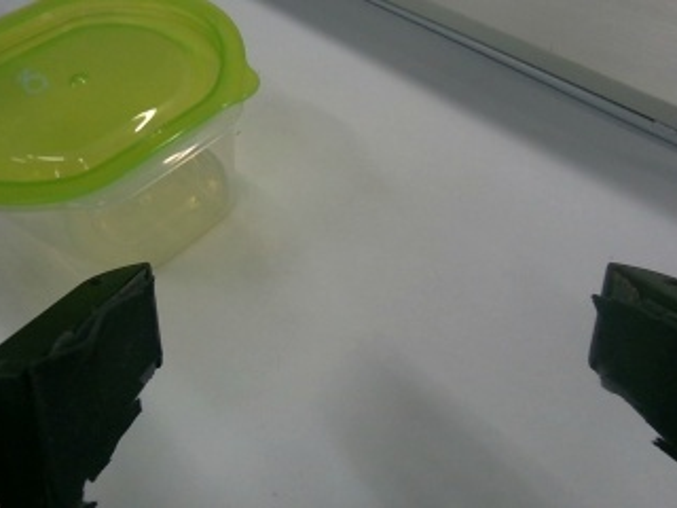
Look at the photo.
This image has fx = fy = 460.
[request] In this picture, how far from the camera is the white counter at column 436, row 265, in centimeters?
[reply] 17.0 centimeters
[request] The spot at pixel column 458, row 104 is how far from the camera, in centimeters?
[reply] 21.9 centimeters
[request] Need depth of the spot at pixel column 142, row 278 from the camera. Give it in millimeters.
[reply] 82 millimeters
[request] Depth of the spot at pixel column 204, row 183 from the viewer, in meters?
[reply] 0.197 meters
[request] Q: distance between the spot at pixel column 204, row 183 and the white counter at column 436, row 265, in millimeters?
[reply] 104 millimeters
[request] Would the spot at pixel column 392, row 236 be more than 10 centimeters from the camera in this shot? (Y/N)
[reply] Y
